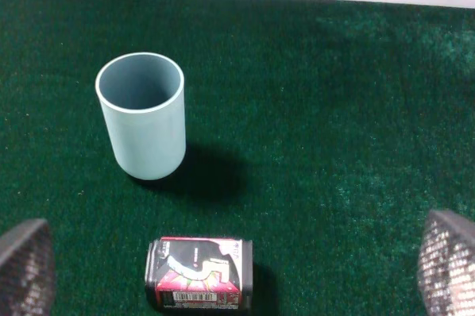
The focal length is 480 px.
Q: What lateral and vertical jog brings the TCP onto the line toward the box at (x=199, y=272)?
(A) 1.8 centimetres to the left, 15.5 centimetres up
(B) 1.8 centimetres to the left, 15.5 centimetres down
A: (B)
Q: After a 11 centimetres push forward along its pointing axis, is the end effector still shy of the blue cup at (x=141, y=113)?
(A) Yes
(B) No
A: (A)
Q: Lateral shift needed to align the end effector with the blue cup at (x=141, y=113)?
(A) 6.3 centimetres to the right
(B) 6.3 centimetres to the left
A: (B)
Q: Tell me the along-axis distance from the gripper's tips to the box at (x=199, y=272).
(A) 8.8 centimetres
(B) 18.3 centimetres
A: (B)
